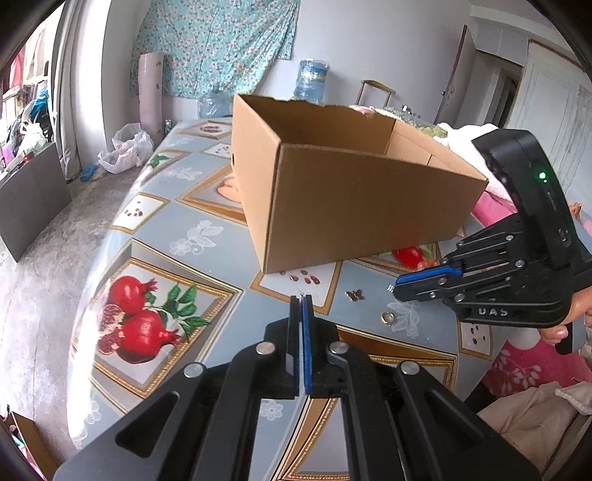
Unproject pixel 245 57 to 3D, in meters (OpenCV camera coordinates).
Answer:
(-0.404, -1.547, 1.324)

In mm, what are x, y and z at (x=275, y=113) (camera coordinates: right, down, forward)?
(-29, -188, 275)

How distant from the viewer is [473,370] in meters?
0.143

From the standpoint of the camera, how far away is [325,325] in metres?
0.094

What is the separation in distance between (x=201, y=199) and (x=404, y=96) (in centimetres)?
255.2

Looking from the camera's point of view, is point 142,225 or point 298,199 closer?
point 298,199

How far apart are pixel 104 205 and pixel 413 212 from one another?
1.285 metres

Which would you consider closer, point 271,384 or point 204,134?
point 271,384

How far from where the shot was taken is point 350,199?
15.5 centimetres

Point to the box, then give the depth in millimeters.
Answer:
(355, 207), 162 millimeters

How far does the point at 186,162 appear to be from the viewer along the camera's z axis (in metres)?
0.309

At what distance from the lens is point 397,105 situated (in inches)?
74.37

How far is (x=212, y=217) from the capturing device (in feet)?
0.752

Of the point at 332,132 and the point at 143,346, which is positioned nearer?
the point at 143,346

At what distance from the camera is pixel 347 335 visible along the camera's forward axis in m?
0.161

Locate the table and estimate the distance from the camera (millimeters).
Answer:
[177, 222], 213 millimeters

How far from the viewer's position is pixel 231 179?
28.9 centimetres

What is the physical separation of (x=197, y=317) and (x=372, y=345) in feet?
0.438

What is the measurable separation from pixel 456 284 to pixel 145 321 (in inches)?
9.08
